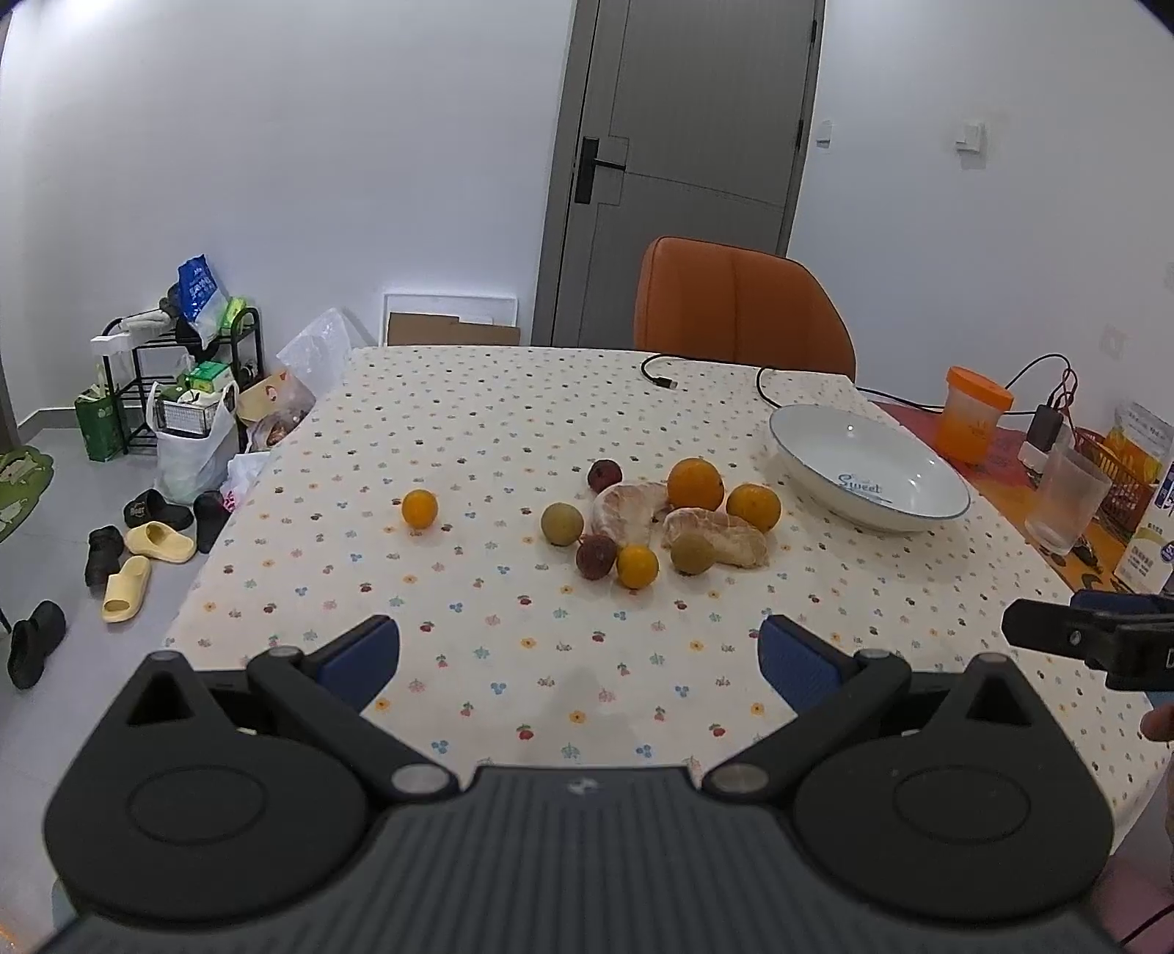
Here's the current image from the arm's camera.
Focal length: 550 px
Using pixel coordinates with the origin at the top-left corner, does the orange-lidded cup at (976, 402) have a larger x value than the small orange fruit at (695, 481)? yes
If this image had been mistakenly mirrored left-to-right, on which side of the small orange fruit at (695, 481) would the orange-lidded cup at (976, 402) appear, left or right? left
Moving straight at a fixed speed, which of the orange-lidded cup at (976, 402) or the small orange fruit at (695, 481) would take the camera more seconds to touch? the orange-lidded cup
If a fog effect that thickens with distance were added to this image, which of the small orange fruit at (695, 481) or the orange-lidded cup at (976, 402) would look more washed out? the orange-lidded cup
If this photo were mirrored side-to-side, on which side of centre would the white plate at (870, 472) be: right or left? left
